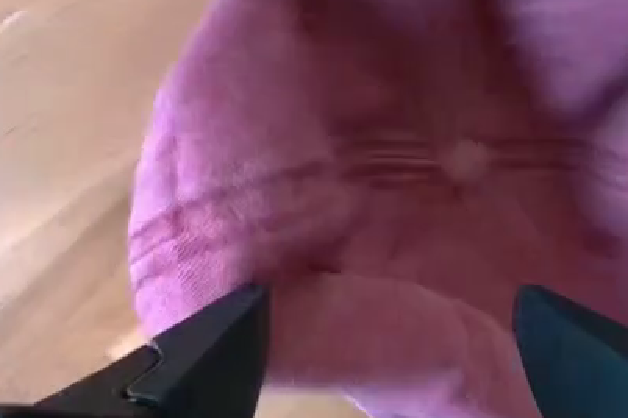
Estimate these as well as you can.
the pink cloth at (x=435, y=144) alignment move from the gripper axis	0.6 inches to the right and 0.8 inches up
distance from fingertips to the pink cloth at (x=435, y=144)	3.1 inches
